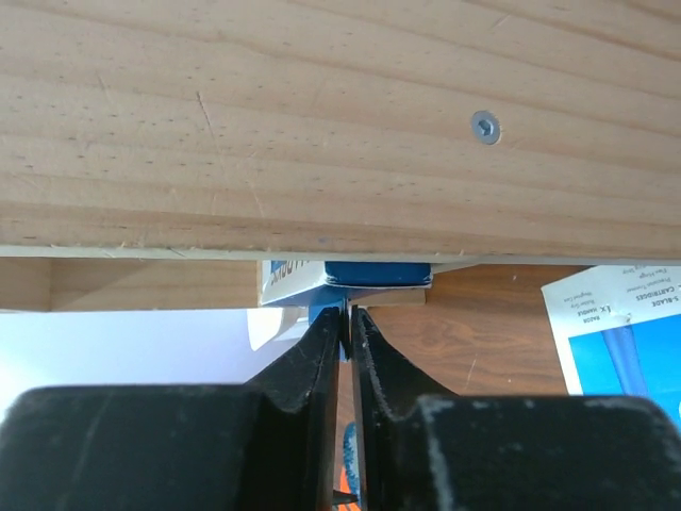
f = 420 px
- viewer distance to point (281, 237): 0.098 meters
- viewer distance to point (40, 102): 0.086 meters
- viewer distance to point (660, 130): 0.148 meters
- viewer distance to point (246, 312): 0.971 meters
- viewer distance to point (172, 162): 0.093 meters
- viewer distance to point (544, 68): 0.133 meters
